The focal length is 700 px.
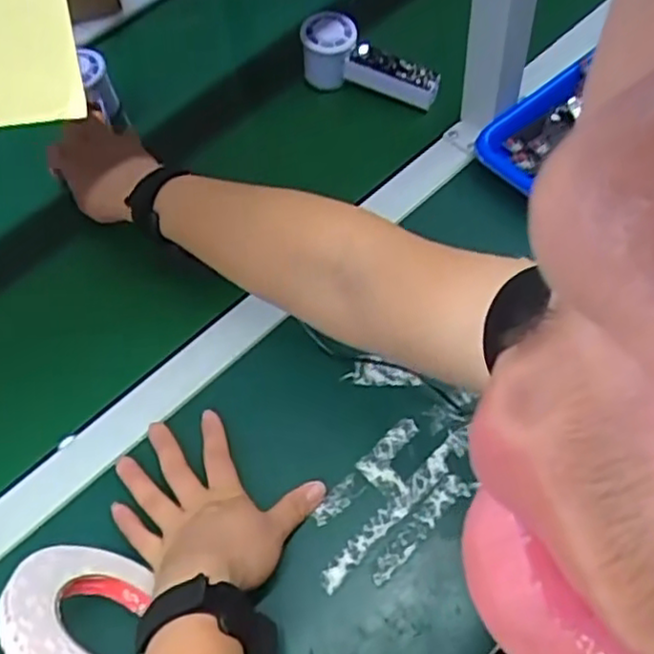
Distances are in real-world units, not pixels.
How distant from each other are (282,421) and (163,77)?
613 millimetres

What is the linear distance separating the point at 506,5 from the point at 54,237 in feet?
1.48

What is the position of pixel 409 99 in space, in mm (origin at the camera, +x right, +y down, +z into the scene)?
(82, -227, 693)

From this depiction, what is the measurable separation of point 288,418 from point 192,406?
0.271 ft

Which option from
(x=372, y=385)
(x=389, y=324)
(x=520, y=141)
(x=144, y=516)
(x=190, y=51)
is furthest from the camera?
(x=190, y=51)

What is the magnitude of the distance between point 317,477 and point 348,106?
0.39 meters

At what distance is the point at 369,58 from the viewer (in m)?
0.69

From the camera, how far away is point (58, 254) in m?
0.65

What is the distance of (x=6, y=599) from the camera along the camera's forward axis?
0.41 meters

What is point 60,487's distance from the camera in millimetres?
549

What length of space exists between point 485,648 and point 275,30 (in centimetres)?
80.3

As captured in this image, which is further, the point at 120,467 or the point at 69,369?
the point at 69,369

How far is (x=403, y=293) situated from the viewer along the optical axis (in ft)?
1.37

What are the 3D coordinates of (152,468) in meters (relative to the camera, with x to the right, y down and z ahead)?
(-0.134, 0.108, 0.535)

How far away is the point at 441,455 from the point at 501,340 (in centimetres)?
18.8

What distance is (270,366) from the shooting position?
58.6 centimetres

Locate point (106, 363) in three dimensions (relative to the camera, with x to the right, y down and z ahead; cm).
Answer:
(-21.8, 3.6, 69.1)

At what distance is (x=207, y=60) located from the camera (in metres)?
0.95

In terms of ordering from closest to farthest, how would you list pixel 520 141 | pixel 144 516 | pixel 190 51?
1. pixel 144 516
2. pixel 520 141
3. pixel 190 51

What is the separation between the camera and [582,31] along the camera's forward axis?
733 mm

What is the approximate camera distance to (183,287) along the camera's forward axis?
25.30 inches

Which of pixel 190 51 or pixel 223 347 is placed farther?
pixel 190 51

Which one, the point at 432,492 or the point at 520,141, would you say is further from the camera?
the point at 520,141
